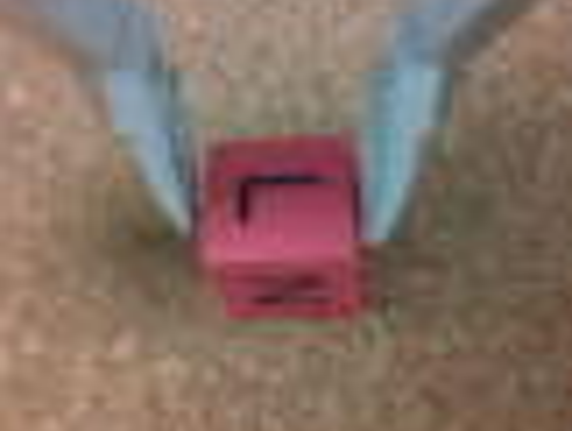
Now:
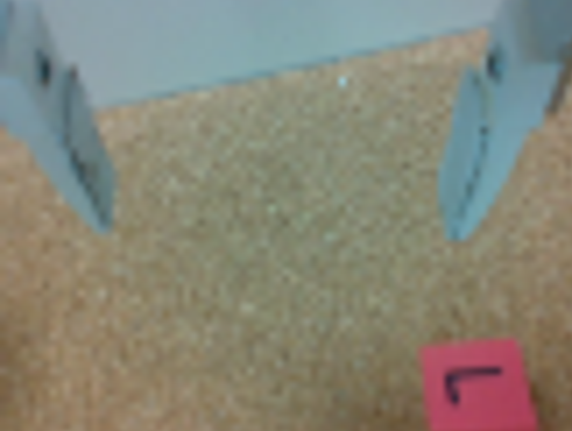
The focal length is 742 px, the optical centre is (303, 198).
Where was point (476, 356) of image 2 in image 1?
[288, 159]
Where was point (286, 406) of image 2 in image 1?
[43, 225]
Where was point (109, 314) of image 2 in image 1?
out of view
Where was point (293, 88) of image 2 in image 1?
out of view
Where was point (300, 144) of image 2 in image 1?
out of view
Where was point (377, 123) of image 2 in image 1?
out of view
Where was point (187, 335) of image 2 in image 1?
out of view
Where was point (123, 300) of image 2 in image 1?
out of view
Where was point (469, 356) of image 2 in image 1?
[278, 159]
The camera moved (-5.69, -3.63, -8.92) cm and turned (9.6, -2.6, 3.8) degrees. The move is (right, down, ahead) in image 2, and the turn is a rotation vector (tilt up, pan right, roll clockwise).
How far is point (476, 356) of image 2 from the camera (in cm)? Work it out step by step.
Match in image 1: (288, 159)
Lens distortion: small
Corrected for the turn = (288, 159) rotated by (-9.6, 2.6, -3.8) degrees = (323, 284)
Shift in x = 323 - 476 = -153 px
Pixels from centre = 323 - 303 = 20 px
Depth = (focal length * move right - pixels from centre * move ahead) / shift = (742 * (-5.69) - 20 * (-8.92)) / (-153) = (-4221.98 - (-178.4)) / (-153) = -4043.58 / (-153) = 26.4 cm
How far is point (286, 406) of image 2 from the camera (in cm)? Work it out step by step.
Match in image 1: (43, 225)
Lens distortion: small
Corrected for the turn = (43, 225) rotated by (-9.6, 2.6, -3.8) degrees = (81, 366)
Shift in x = 81 - 286 = -205 px
Pixels from centre = 81 - 303 = -222 px
Depth = (focal length * move right - pixels from centre * move ahead) / shift = (742 * (-5.69) - (-222) * (-8.92)) / (-205) = (-4221.98 - 1980.24) / (-205) = -6202.22 / (-205) = 30.3 cm
